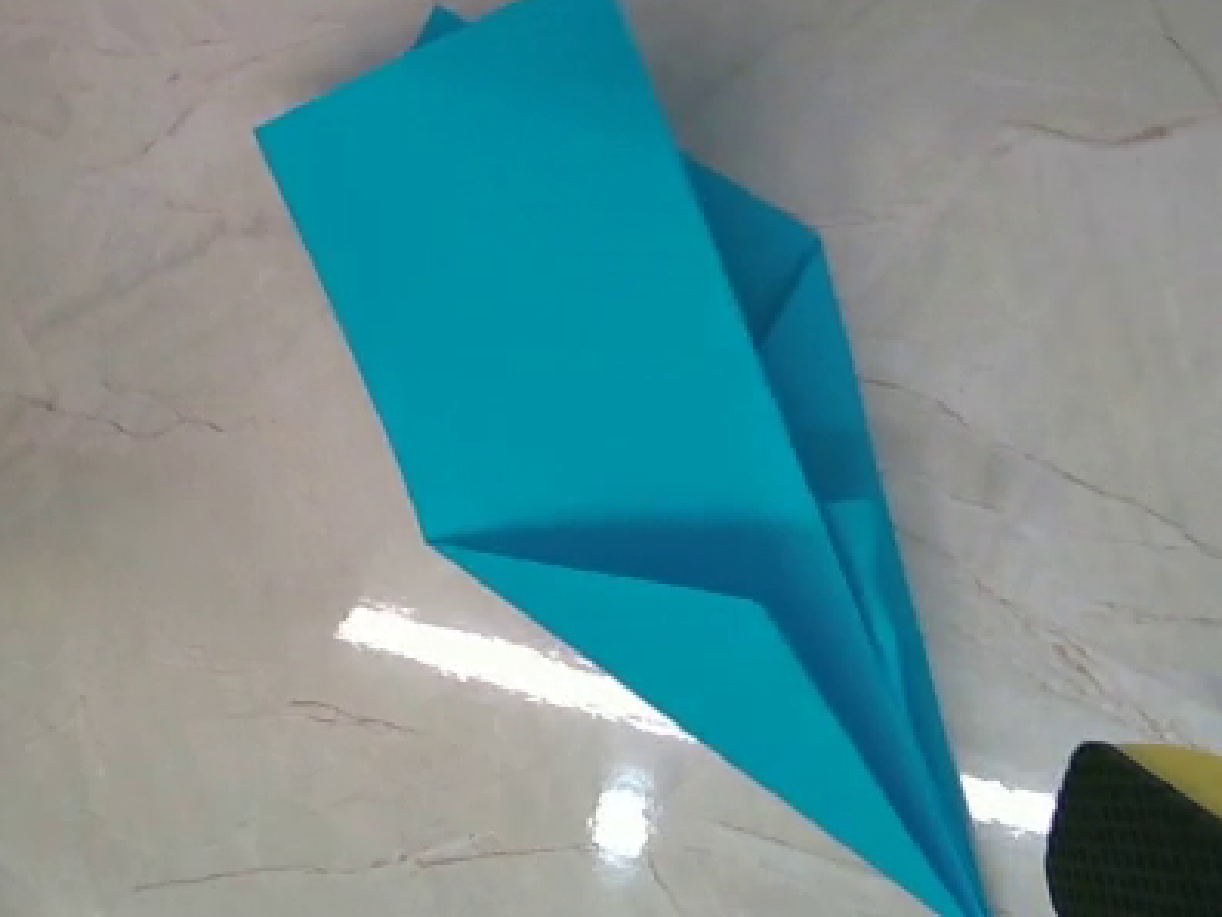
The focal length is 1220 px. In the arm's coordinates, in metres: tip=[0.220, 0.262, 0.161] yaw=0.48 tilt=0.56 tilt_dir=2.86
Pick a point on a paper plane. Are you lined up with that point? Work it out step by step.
Paper plane: at (643, 446)
Spot straight below the gripper: (761, 502)
Gap right in the picture ~ -0.022 m
Gap up in the picture ~ 0.008 m
Picture right, in the arm's axes = (cos(yaw), sin(yaw)) = (cos(0.48), sin(0.48)) = (0.887, 0.462)
Picture up, in the arm's axes = (-sin(yaw), cos(yaw)) = (-0.462, 0.887)
Move = gap right * picture right + gap up * picture up = -0.022 * (0.887, 0.462) + 0.008 * (-0.462, 0.887) = (-0.023, -0.003) m
Target = tip + move = (0.220, 0.262) + (-0.023, -0.003) = (0.197, 0.259) m
Distance to move = sqrt((-0.023)**2 + (-0.003)**2) = 0.023 m
Lined up (within 0.02 m)? 0.023 >= 0.02, so no
